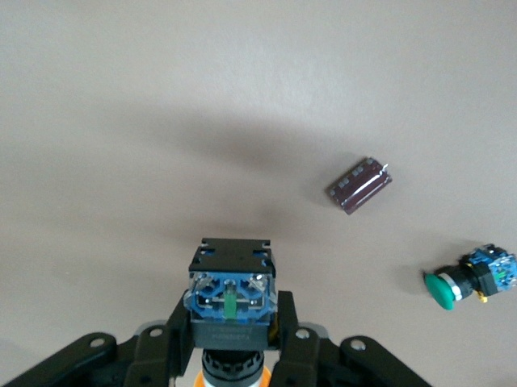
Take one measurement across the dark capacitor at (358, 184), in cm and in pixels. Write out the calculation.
Actual size ≈ 5.4 cm
Opposite edges: (334, 204), (382, 165)
Apparent size = √((382 − 334)² + (204 − 165)²) = 62 px
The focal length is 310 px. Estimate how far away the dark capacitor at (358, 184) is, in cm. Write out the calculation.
Depth = focal length × actual size ÷ apparent size = 310 × 5.4 ÷ 62 = 27.0 cm
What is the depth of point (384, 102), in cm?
28.4
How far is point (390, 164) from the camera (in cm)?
29.9
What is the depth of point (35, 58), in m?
0.280
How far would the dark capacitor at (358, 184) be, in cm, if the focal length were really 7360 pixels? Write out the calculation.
Depth = focal length × actual size ÷ apparent size = 7360 × 5.4 ÷ 62 = 641.0 cm
